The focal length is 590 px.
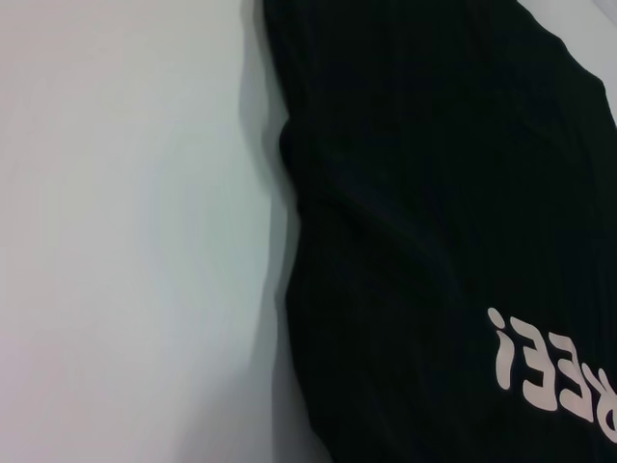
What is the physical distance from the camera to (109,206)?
20.7cm

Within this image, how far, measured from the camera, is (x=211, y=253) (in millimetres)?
227

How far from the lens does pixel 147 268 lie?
0.673 feet

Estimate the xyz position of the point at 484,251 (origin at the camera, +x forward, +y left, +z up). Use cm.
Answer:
(36.4, -11.3, -1.0)

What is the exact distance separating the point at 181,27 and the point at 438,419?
0.21 meters

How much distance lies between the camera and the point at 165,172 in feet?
0.76

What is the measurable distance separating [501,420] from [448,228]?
0.11 metres

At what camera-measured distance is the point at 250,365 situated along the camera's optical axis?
0.706 ft

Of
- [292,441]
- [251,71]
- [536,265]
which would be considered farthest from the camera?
[536,265]

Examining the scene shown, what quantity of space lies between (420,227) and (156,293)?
0.17 m

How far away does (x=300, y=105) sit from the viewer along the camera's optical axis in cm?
29.2

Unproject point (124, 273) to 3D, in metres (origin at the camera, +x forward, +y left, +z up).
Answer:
(0.199, 0.060, -0.013)

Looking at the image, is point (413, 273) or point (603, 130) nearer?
point (413, 273)

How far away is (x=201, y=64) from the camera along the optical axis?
0.898 ft

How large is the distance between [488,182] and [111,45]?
26.8 centimetres

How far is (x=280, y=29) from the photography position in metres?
0.32

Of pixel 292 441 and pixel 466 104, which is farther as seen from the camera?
pixel 466 104

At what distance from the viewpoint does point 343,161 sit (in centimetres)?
28.4

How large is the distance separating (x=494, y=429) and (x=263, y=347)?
0.14 m

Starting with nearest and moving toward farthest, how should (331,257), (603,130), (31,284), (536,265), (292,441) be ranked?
(31,284) → (292,441) → (331,257) → (536,265) → (603,130)

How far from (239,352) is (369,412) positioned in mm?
55

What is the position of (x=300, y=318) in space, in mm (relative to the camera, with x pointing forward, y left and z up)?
(235, 1, -34)

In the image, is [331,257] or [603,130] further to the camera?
[603,130]
